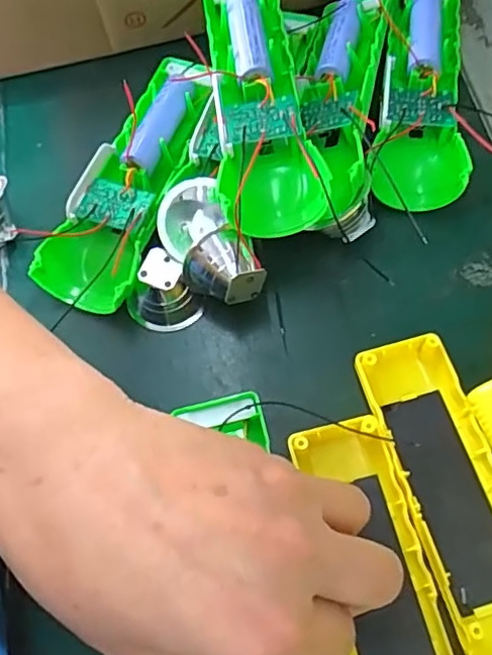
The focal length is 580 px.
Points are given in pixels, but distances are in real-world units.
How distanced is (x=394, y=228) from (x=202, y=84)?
14.3cm

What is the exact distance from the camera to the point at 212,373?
289mm

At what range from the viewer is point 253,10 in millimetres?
296

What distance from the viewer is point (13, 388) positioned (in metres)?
0.167

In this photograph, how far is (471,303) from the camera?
298 mm

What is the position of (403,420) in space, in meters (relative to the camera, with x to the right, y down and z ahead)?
(0.105, 0.062, 0.384)

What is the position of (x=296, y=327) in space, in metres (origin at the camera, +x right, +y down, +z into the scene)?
(0.026, 0.000, 0.297)

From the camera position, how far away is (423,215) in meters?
0.312

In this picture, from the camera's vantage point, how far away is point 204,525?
166mm

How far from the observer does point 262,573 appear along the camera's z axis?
16.3 cm

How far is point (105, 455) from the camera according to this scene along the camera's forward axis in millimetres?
166

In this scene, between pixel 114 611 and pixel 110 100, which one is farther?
pixel 110 100

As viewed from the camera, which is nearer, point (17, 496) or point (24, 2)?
point (17, 496)

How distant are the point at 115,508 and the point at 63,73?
31.2cm

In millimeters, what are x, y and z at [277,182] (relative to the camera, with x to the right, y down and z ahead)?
(16, -72, 284)

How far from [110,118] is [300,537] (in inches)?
10.92

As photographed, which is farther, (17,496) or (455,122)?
(455,122)

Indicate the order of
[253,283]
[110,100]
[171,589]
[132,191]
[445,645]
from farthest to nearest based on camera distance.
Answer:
[110,100]
[132,191]
[253,283]
[445,645]
[171,589]

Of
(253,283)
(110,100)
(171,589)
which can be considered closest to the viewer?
(171,589)

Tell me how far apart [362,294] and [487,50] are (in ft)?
0.628

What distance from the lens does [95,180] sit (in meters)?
0.306

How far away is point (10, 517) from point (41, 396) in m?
0.034

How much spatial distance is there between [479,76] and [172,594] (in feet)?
1.128
